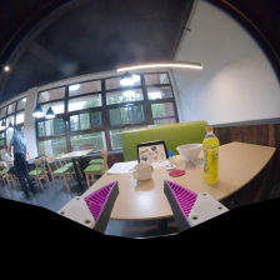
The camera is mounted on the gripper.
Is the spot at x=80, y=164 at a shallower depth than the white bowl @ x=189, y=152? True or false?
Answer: false
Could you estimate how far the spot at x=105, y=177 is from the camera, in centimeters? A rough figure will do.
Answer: 62cm
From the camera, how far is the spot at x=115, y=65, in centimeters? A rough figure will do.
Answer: 280cm
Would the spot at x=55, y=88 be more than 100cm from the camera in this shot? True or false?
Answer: true
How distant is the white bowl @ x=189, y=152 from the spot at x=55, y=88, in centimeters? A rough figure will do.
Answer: 454cm
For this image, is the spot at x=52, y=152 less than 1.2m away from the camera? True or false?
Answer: false
